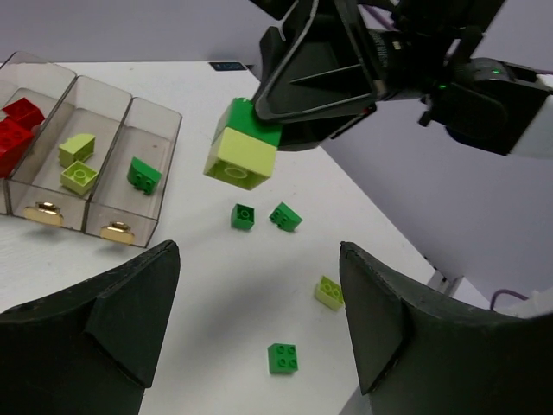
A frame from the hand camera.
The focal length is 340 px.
Which of the pale yellow-green lego at <242, 161> and the surface at <181, 177> is at the greater distance from the camera? Write 'unknown' for anything that's not in the picture.

The surface at <181, 177>.

Compute the depth of the surface at <533, 178> in camera coordinates. Report lengths in centimetres.

61 centimeters.

Locate any containers with one point. Write 'unknown' for anything that's not in the picture.

<111, 213>

